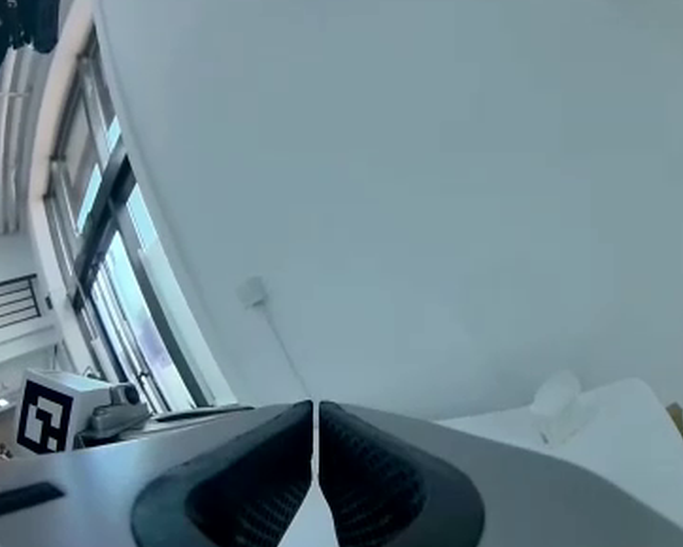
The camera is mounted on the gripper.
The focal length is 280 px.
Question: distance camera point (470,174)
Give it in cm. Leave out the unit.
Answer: 56.1

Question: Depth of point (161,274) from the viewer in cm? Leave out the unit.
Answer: 173.1

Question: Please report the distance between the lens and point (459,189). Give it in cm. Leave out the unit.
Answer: 57.9

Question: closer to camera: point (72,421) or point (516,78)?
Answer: point (72,421)

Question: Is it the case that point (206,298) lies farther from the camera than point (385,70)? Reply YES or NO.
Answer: YES.

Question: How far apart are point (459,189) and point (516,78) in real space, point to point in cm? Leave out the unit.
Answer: 26.6

